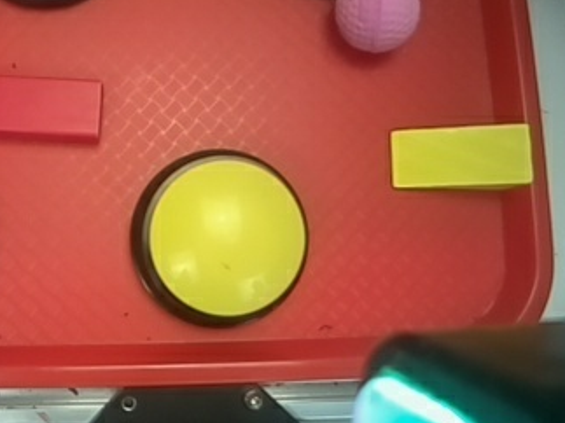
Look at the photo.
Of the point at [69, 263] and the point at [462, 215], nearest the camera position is the point at [69, 263].
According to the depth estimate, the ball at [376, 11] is 29.8 centimetres from the camera.
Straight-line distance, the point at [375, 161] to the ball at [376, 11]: 7.7 centimetres.
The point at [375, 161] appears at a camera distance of 32.7 centimetres.
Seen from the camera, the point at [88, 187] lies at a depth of 29.0 centimetres.
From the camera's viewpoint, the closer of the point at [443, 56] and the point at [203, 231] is the point at [203, 231].
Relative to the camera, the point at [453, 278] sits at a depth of 33.2 centimetres.
